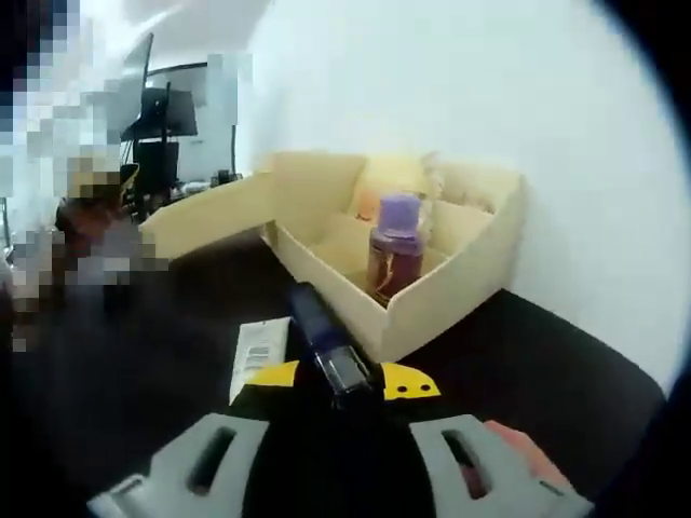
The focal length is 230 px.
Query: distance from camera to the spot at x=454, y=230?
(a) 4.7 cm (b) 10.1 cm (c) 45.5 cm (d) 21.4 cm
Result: d
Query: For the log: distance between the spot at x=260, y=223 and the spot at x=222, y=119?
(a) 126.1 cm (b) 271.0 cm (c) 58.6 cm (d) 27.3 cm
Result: b
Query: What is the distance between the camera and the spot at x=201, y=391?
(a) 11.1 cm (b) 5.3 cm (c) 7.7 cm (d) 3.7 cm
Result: a
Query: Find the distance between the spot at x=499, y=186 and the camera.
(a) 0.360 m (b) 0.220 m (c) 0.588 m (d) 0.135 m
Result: b
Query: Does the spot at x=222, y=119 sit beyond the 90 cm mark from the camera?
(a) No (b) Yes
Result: b
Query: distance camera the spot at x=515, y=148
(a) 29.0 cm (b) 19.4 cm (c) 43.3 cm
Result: b
